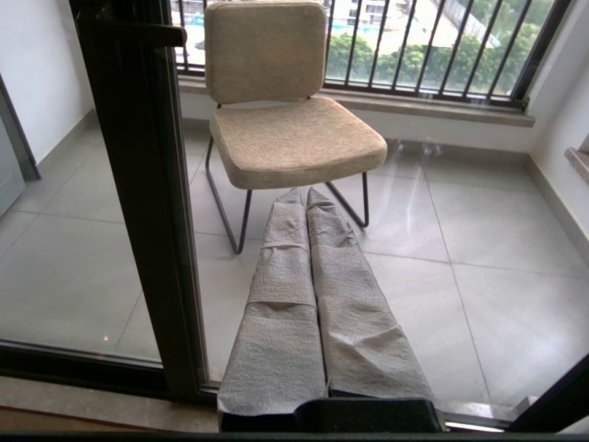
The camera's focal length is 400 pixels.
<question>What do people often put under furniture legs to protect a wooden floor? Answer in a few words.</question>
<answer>Felt pads</answer>
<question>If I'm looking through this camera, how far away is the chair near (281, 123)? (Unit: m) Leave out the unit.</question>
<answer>1.62</answer>
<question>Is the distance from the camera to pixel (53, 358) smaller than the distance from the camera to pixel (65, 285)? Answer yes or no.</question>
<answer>Yes</answer>
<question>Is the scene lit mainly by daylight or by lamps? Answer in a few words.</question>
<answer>Mainly by daylight</answer>
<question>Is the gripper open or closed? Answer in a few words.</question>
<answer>Closed, or nearly closed</answer>
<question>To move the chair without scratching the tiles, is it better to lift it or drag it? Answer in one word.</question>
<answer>Lift</answer>
